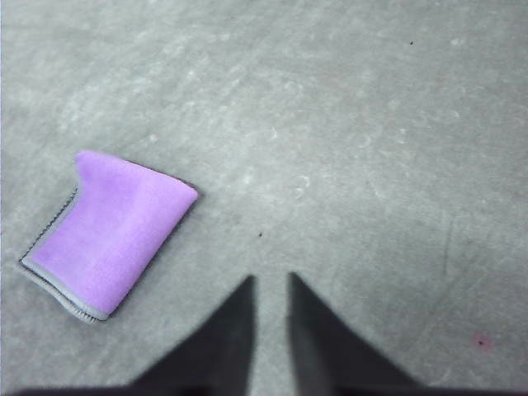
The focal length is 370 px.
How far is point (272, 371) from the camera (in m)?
0.235
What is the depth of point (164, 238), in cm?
30.2
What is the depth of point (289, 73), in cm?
38.5
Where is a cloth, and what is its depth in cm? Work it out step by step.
Location: (110, 240)
Endpoints: (50, 294), (144, 166)
Size in the image = √((144 - 50)² + (294 - 166)²) = 159 px
Real size ≈ 12.6 cm
Depth = focal length · real size / size in the image = 370 · 12.6 / 159 = 29.3 cm
